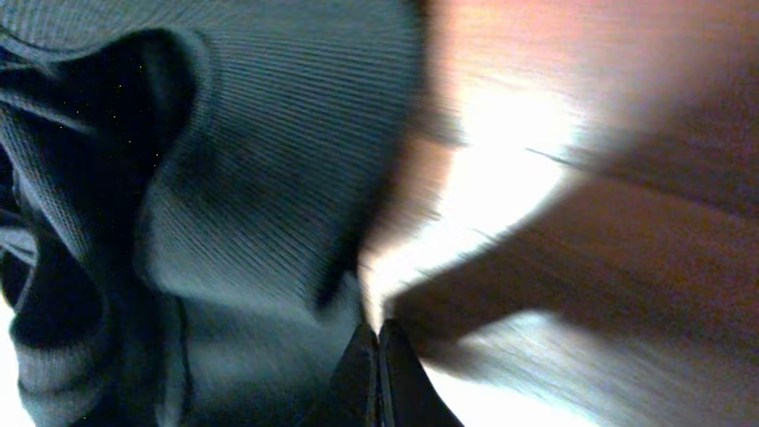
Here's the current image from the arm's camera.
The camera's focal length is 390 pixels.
Self-check: in my camera frame, up or down to aim at the dark knit cloth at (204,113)? Format: JSON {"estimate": "up"}
how far ahead of the gripper tips is the dark knit cloth along its axis
Report lengths in cm. A rough figure will do. Format: JSON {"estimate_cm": 3}
Exercise: find the lateral displacement from the fingertips to the dark knit cloth. Report lengths in cm. A rough figure will do. Format: JSON Count right as positive. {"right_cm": -5}
